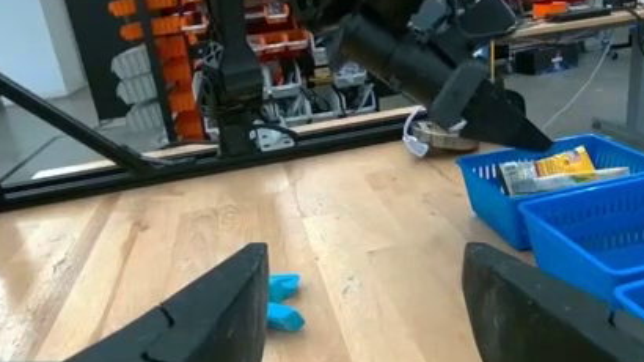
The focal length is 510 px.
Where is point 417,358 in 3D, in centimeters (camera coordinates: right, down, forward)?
(6.3, 11.7, 33.8)

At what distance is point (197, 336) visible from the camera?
6.5cm

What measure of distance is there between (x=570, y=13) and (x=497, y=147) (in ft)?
6.251

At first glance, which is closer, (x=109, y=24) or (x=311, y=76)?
(x=311, y=76)

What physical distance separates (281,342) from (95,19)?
3.475m

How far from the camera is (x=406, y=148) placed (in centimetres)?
72.8

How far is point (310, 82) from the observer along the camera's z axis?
2.418 m

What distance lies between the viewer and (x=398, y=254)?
464 mm

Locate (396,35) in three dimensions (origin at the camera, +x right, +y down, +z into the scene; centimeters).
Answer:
(6.5, -12.7, 44.5)

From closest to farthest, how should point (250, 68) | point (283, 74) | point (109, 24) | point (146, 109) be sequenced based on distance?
1. point (250, 68)
2. point (283, 74)
3. point (146, 109)
4. point (109, 24)

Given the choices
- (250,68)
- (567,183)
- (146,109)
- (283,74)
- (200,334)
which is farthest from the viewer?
(146,109)

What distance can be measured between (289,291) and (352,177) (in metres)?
0.266

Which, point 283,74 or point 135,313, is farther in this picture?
point 283,74

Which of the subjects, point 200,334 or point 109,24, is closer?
point 200,334

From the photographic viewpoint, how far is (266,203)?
0.612 meters

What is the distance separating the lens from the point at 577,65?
13.131 feet

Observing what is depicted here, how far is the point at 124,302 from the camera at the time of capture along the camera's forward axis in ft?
1.470

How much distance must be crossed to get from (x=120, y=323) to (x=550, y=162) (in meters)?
0.420

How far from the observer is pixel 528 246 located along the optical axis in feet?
1.428

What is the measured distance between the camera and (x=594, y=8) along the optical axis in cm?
229.2

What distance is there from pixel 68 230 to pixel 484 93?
0.502 m

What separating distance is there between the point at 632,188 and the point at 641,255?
0.054 meters

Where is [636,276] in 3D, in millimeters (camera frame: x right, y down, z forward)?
(184, 55, 297)
